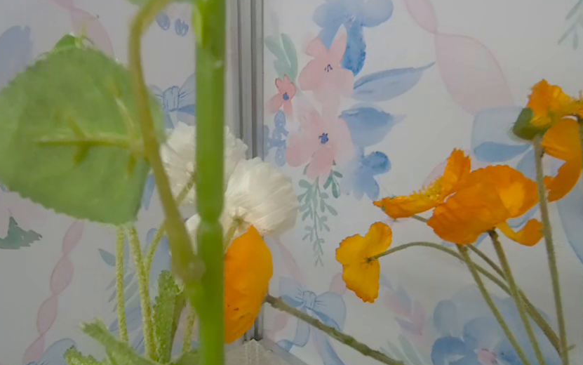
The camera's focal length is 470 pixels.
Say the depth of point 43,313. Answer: Point 43,313 sits about 57.1cm away.
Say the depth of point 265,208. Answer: Point 265,208 sits about 26.1cm away.
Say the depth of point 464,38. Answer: Point 464,38 sits about 54.0cm away.
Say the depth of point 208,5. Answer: Point 208,5 sits about 7.8cm away.
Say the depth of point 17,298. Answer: Point 17,298 sits about 54.3cm away.
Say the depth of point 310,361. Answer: Point 310,361 sits about 76.5cm away.
